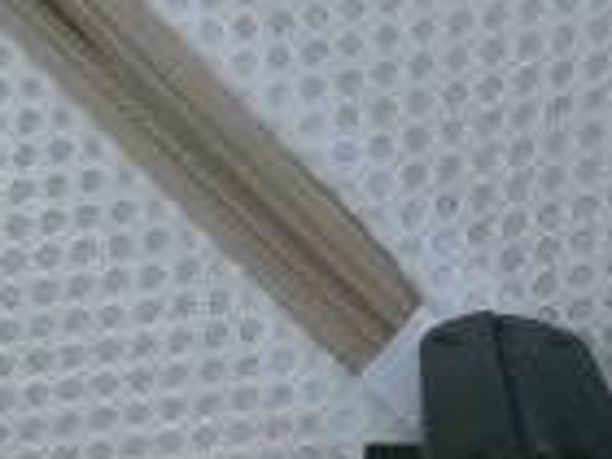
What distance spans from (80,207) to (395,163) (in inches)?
1.65

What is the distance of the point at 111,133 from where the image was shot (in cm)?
13.0

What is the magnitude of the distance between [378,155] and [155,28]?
3.5 cm

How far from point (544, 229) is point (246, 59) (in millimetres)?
44

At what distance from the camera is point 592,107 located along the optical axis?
11.2 cm

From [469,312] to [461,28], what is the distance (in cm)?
3.6

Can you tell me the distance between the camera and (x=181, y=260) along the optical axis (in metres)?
0.123

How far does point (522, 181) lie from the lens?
11.3 cm

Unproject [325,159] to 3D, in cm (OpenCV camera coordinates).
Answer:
(0.3, -0.8, 12.0)

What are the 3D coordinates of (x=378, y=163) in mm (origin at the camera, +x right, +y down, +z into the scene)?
(9, -8, 118)

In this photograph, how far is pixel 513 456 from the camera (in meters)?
0.071

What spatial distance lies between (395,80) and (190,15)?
29 mm

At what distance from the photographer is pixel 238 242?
0.399 feet

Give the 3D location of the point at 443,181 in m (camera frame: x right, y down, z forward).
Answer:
(0.017, -0.006, 0.116)

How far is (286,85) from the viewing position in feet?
0.406

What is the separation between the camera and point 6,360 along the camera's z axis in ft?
0.419

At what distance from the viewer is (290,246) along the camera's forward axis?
4.71 inches
